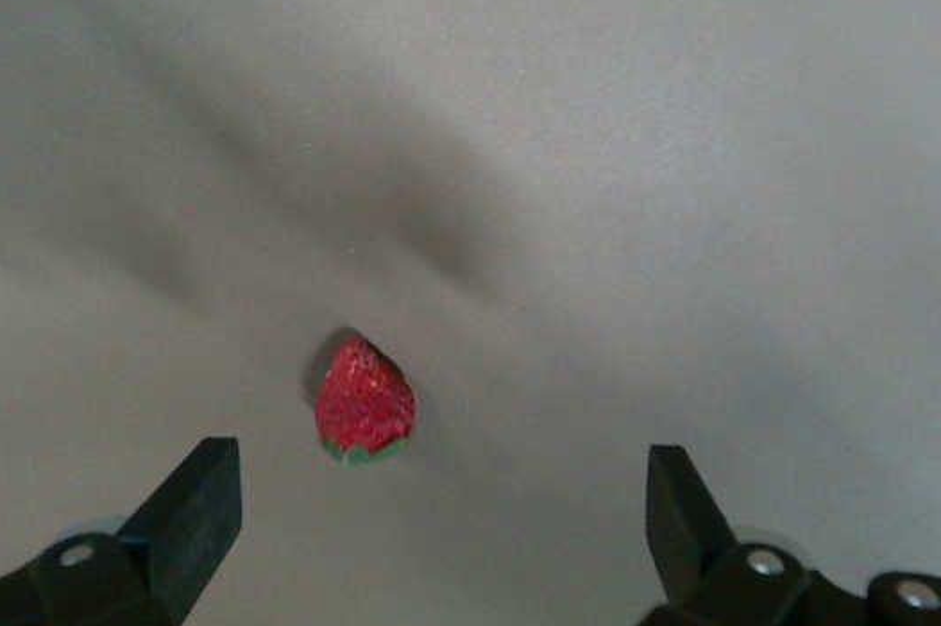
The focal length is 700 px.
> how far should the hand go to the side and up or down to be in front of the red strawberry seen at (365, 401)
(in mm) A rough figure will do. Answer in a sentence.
Translate 28mm left and 2mm up.
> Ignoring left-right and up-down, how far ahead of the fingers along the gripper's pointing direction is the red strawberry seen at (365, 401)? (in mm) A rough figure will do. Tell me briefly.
51mm or so.
